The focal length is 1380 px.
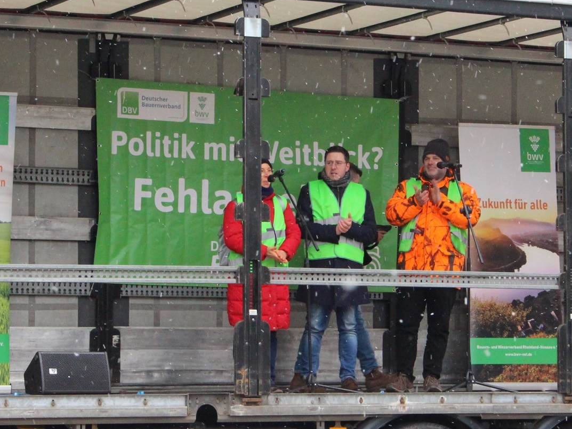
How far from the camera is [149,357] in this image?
34.2 feet

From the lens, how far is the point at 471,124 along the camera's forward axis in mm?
11357

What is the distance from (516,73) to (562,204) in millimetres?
1192

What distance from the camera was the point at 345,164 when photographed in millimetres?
10037

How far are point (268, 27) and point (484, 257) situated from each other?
3.73 m

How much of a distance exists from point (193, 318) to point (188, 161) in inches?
47.4

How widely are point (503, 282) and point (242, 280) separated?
1.81 meters

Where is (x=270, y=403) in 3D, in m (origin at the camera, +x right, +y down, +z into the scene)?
(-0.10, 1.13, 8.28)

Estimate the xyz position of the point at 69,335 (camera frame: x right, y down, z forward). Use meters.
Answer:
(-1.60, 0.89, 10.29)

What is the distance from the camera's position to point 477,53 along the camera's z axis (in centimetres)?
1125

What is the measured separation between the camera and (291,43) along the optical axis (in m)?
10.7

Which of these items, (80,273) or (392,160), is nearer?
(80,273)

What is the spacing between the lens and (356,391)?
8677 mm

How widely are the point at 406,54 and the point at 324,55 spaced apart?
688 millimetres

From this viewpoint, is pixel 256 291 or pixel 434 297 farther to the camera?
pixel 434 297

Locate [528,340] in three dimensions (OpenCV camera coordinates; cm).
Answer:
(201, 104, 1134)

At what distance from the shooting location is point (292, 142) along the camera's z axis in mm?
10907

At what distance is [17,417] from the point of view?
779cm

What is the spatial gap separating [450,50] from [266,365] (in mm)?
3958

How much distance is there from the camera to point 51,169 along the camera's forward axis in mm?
10388
